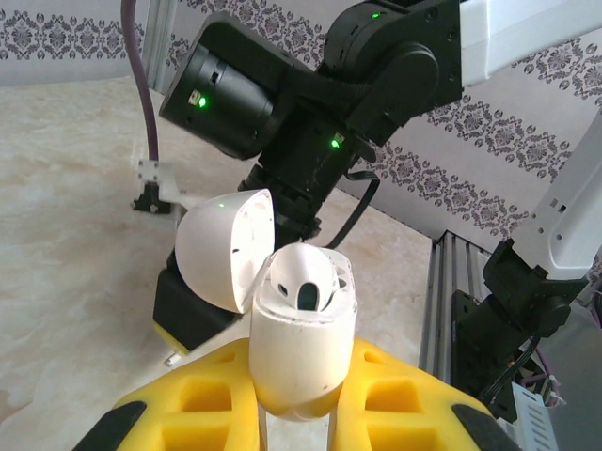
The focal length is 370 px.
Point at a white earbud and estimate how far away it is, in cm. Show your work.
Position in the image: (302, 272)
Endpoints: (274, 255), (331, 296)
Span in pixels = sqrt((331 - 274)^2 + (296 - 255)^2) = 70 px
Real span: about 1.4 cm
Distance from the camera = focal length * real span / span in pixels = 370 * 1.4 / 70 = 7.4 cm
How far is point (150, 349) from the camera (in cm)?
30.6
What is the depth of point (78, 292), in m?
0.324
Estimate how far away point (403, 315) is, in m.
0.470
